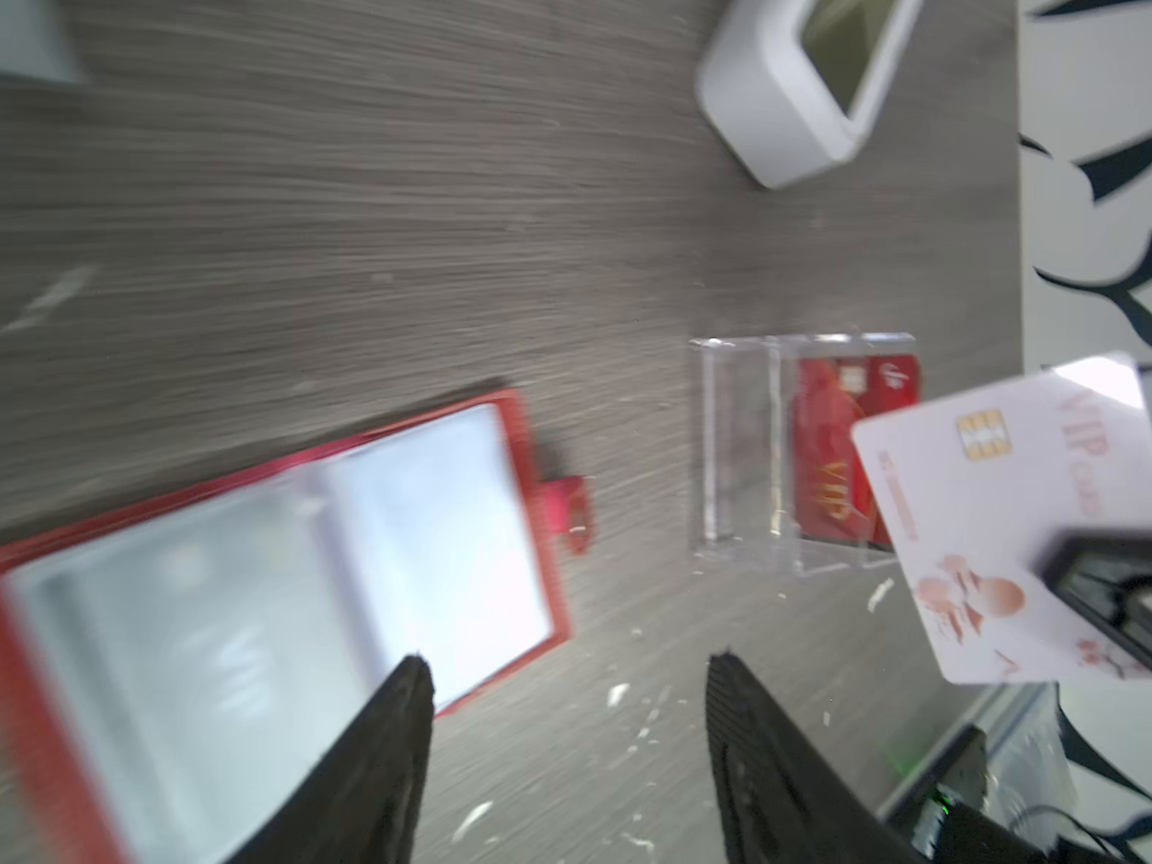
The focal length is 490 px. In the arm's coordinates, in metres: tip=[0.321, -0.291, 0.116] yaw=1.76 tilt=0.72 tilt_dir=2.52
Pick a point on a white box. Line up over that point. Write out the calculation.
White box: pixel (787, 90)
Where the gripper would land: (417, 573)
Offset right in the image ≈ 0.146 m
Offset up in the image ≈ 0.181 m
Image right, in the arm's axes = (cos(yaw), sin(yaw)) = (cos(1.76), sin(1.76)) = (-0.188, 0.982)
Image up, in the arm's axes = (-sin(yaw), cos(yaw)) = (-0.982, -0.188)
Move = offset right · image right + offset up · image up = 0.146 · (-0.188, 0.982) + 0.181 · (-0.982, -0.188) = (-0.205, 0.109) m
Target = tip + move = (0.321, -0.291) + (-0.205, 0.109) = (0.116, -0.182) m
Distance to move = √((-0.205)² + 0.109²) = 0.232 m
Lined up to begin with (within 0.02 m)? 0.232 ≥ 0.02, so no
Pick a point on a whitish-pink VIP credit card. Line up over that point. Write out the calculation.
Whitish-pink VIP credit card: pixel (1014, 519)
Where the gripper would land: (417, 573)
Offset right in the image ≈ 0.111 m
Offset up in the image ≈ 0.026 m
Image right, in the arm's axes = (cos(yaw), sin(yaw)) = (cos(1.76), sin(1.76)) = (-0.188, 0.982)
Image up, in the arm's axes = (-sin(yaw), cos(yaw)) = (-0.982, -0.188)
Move = offset right · image right + offset up · image up = 0.111 · (-0.188, 0.982) + 0.026 · (-0.982, -0.188) = (-0.046, 0.104) m
Target = tip + move = (0.321, -0.291) + (-0.046, 0.104) = (0.275, -0.187) m
Distance to move = √((-0.046)² + 0.104²) = 0.114 m
Lined up to begin with (within 0.02 m)? 0.114 ≥ 0.02, so no
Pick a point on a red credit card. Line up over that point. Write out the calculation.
Red credit card: pixel (832, 452)
Where the gripper would land: (417, 573)
Offset right in the image ≈ 0.187 m
Offset up in the image ≈ 0.033 m
Image right, in the arm's axes = (cos(yaw), sin(yaw)) = (cos(1.76), sin(1.76)) = (-0.188, 0.982)
Image up, in the arm's axes = (-sin(yaw), cos(yaw)) = (-0.982, -0.188)
Move = offset right · image right + offset up · image up = 0.187 · (-0.188, 0.982) + 0.033 · (-0.982, -0.188) = (-0.068, 0.177) m
Target = tip + move = (0.321, -0.291) + (-0.068, 0.177) = (0.253, -0.114) m
Distance to move = √((-0.068)² + 0.177²) = 0.190 m
Lined up to begin with (within 0.02 m)? 0.190 ≥ 0.02, so no
